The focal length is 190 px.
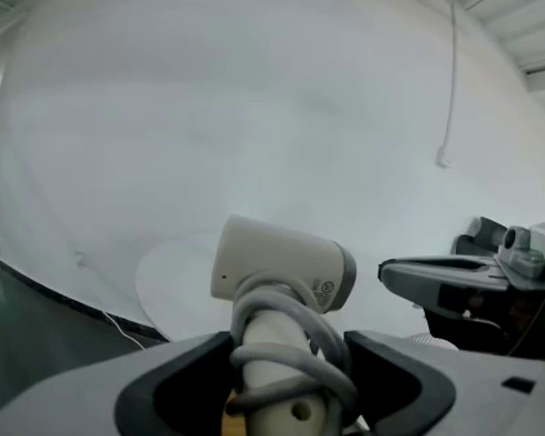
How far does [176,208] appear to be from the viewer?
0.787 m

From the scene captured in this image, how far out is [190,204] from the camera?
787mm

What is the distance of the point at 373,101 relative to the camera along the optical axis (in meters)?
0.738

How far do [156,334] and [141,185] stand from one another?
75.1 cm

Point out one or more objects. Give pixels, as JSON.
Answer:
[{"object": "dryer", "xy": [282, 271]}]

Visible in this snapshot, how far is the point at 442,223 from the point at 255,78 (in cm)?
115.8

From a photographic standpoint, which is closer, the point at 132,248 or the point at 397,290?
the point at 397,290

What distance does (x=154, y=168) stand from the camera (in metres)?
0.758

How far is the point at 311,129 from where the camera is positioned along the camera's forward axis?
75.6cm

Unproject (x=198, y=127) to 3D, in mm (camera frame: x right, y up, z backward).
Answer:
(-300, 369, -740)

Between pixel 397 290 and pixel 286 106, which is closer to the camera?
pixel 397 290

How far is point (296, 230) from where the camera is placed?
2.676 feet

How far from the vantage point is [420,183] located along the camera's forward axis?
2.621 feet

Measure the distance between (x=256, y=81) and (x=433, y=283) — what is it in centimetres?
87.4

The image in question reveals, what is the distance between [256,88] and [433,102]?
86.7 cm

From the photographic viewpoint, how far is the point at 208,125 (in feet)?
2.430

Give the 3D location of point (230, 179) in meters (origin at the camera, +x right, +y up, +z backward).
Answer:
(-0.169, 0.154, -0.777)
